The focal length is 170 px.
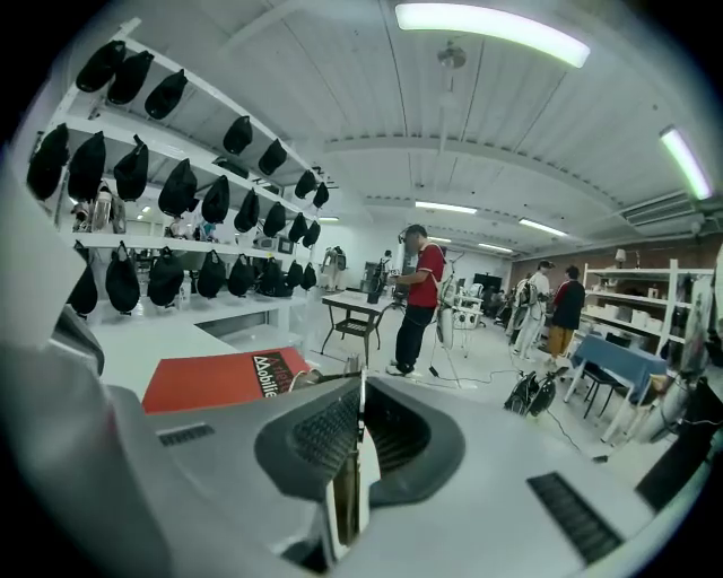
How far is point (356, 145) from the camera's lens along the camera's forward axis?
2002 millimetres

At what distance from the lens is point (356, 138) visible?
77.80 inches

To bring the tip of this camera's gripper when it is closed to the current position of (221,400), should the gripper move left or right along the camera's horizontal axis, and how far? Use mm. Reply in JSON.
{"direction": "left", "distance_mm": 177}

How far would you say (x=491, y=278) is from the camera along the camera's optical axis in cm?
425.9

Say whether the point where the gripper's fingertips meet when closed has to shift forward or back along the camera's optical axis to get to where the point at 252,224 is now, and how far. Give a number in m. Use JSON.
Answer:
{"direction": "forward", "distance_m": 0.814}

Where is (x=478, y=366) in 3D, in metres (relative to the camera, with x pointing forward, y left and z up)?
(1.961, -1.536, -1.006)

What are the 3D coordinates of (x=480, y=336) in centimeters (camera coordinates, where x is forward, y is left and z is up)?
(316.4, -245.4, -95.0)

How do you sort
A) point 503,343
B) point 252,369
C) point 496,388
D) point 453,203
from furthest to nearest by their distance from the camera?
1. point 453,203
2. point 503,343
3. point 496,388
4. point 252,369

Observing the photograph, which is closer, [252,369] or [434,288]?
[252,369]

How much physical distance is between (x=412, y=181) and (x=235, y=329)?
3.769 meters

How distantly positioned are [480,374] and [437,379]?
68.5 centimetres

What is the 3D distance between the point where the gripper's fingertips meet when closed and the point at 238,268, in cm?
109.9

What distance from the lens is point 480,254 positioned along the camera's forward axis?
14.015ft

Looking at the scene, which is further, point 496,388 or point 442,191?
point 442,191

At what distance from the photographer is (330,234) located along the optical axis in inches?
192.06

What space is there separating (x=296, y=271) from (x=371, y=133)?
2.177 meters

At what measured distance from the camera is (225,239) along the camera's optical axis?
3.150m

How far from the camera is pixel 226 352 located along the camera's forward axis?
0.326 meters

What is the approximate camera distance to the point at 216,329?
4.411 feet

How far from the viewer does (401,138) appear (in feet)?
5.988

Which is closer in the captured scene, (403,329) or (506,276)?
(403,329)

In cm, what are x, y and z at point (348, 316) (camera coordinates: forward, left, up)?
(222.8, 22.2, -32.2)

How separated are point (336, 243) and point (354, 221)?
0.824 m

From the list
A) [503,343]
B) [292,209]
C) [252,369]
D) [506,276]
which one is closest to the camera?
[252,369]

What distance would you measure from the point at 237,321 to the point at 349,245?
12.405 ft

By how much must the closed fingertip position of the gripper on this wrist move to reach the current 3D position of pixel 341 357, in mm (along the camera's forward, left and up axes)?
(1766, 263, -693)

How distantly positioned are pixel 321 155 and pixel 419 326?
279.5 cm
